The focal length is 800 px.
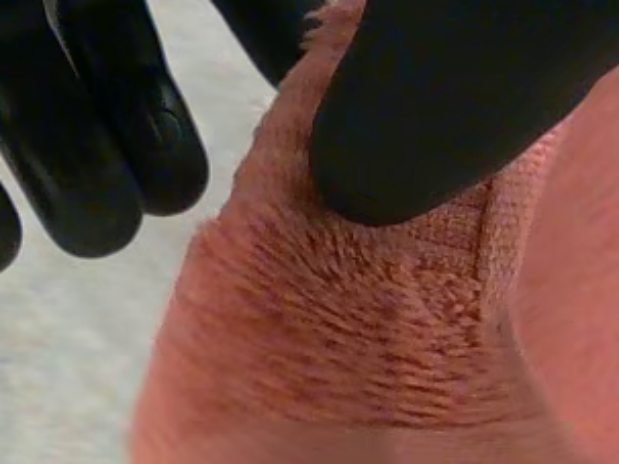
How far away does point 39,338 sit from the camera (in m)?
0.645

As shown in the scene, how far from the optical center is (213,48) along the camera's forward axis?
727 millimetres

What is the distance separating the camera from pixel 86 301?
66.4 centimetres

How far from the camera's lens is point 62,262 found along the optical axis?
0.657 m

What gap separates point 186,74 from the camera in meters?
0.715

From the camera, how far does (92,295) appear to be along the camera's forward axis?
66.7cm
